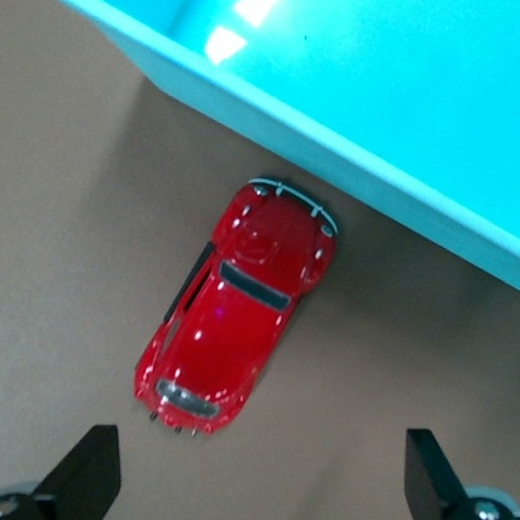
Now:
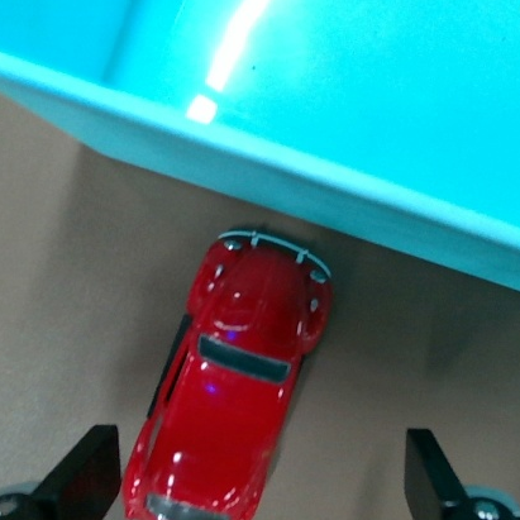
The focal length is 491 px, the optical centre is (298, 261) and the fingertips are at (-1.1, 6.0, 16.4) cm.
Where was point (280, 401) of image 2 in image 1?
[277, 326]
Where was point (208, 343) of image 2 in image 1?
[227, 268]
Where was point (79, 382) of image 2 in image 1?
[110, 281]
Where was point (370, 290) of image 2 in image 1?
[368, 251]
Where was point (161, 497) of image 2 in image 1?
[168, 383]
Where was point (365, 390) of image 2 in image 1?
[347, 334]
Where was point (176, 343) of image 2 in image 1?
[199, 263]
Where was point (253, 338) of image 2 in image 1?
[264, 271]
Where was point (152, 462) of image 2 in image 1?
[165, 356]
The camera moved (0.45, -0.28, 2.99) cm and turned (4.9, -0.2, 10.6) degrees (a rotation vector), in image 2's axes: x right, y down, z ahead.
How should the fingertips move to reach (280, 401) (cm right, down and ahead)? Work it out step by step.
In image 1: (277, 326)
Lens distortion: small
With the camera's turn undone = (277, 326) rotated by (-4.9, 0.2, -10.6) degrees = (295, 372)
Disparity in y = 372 − 401 = -29 px
Pixels from centre = 372 − 261 = 111 px
Depth = (focal length × move down − pixels from centre × move ahead) ÷ disparity = (491 × (-0.28) − 111 × 2.99) ÷ (-29) = (-137.48 − 331.89) ÷ (-29) = -469.37 ÷ (-29) = 16.2 cm
Right of the camera = (x − centre x) × depth ÷ focal length = (280 − 298) × 16.2 ÷ 491 = -0.6 cm
Down from the camera = (y − centre y) × depth ÷ focal length = (401 − 261) × 16.2 ÷ 491 = 4.6 cm
From the fingertips = (right, down, depth) − fingertips = (-0.6, 4.6, 16.2) − (-1.1, 6.0, 16.4) = (0.5, -1.4, -0.2) cm
Between the fingers? maybe
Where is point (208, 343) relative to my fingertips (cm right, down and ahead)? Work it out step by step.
In image 1: (227, 268)
Lens distortion: small
With the camera's turn undone = (227, 268) rotated by (-4.9, 0.2, -10.6) degrees = (235, 323)
Disparity in x = 235 − 208 = 27 px
Pixels from centre = 235 − 298 = -63 px
Depth = (focal length × move right − pixels from centre × move ahead) ÷ disparity = (491 × 0.45 − (-63) × 2.99) ÷ 27 = (220.95 − (-188.37)) ÷ 27 = 409.32 ÷ 27 = 15.2 cm
Right of the camera = (x − centre x) × depth ÷ focal length = (208 − 298) × 15.2 ÷ 491 = -2.8 cm
Down from the camera = (y − centre y) × depth ÷ focal length = (343 − 261) × 15.2 ÷ 491 = 2.5 cm
From the fingertips = (right, down, depth) − fingertips = (-2.8, 2.5, 15.2) − (-1.1, 6.0, 16.4) = (-1.7, -3.5, -1.2) cm
Between the fingers? no
